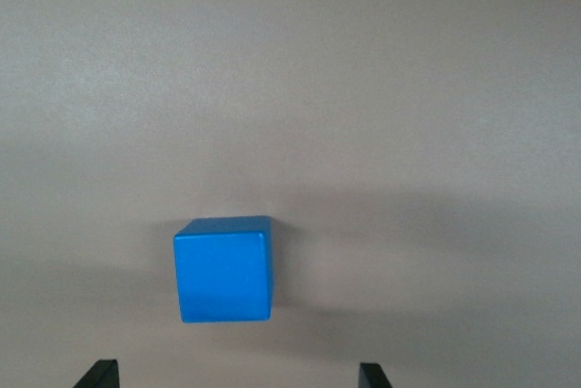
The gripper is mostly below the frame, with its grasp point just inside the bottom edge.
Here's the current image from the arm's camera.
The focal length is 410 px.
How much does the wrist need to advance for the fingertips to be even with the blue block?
Around 54 mm forward.
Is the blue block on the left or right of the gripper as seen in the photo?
That's left.
